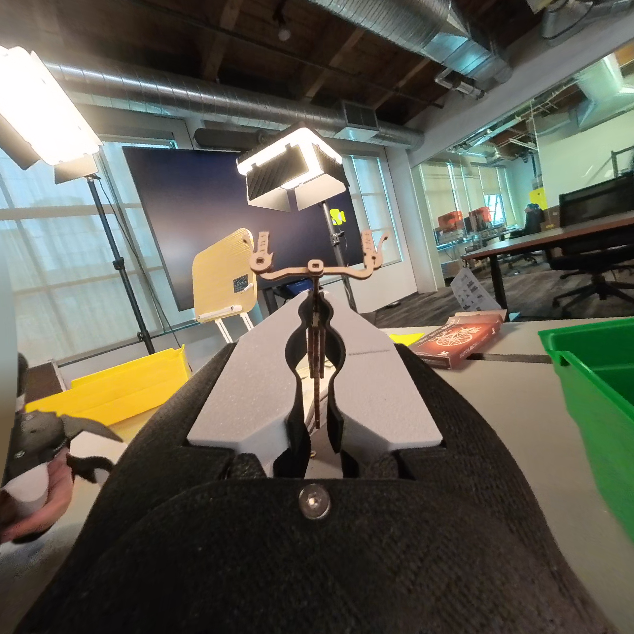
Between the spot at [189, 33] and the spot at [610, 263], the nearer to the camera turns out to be the spot at [610, 263].
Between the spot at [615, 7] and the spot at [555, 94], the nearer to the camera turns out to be the spot at [615, 7].
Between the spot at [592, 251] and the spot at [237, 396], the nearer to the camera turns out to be the spot at [237, 396].
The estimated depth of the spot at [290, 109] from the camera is 3.04 m.
